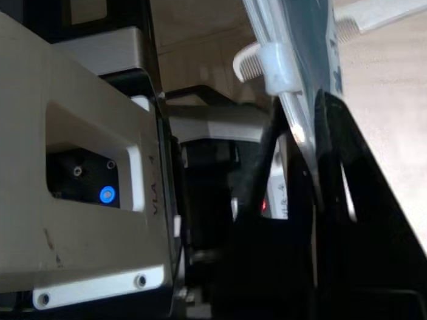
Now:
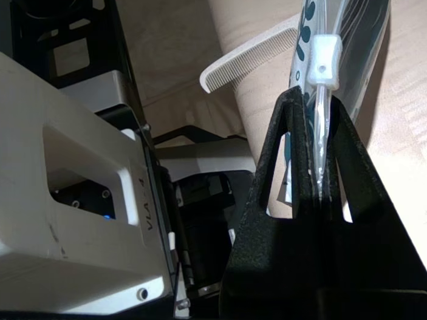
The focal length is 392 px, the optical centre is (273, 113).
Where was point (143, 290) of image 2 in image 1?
[141, 277]
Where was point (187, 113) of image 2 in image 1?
[201, 68]
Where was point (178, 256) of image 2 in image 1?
[181, 239]
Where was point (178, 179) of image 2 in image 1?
[186, 140]
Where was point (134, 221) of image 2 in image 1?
[139, 206]
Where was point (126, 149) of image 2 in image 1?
[138, 122]
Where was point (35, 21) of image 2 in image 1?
out of view
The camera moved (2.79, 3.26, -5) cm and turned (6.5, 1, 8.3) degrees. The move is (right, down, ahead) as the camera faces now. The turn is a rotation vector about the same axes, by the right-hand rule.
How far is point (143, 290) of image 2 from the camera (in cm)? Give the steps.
Same point in image 1: (141, 277)
Lens distortion: small
With the camera's turn undone = (141, 277) rotated by (-6.5, -1, -8.3) degrees = (155, 353)
Disparity in y = 353 − 290 = 63 px
Pixels from centre = 353 − 113 = 240 px
Depth = (focal length × move down − pixels from centre × move ahead) ÷ disparity = (392 × 3.26 − 240 × (-5)) ÷ 63 = (1277.92 − (-1200)) ÷ 63 = 2477.92 ÷ 63 = 39.3 cm
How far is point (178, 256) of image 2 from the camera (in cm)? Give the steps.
Same point in image 1: (181, 239)
Lens distortion: small
With the camera's turn undone = (181, 239) rotated by (-6.5, -1, -8.3) degrees = (193, 304)
Disparity in y = 304 − 256 = 48 px
Pixels from centre = 304 − 113 = 191 px
Depth = (focal length × move down − pixels from centre × move ahead) ÷ disparity = (392 × 3.26 − 191 × (-5)) ÷ 48 = (1277.92 − (-955)) ÷ 48 = 2232.92 ÷ 48 = 46.5 cm
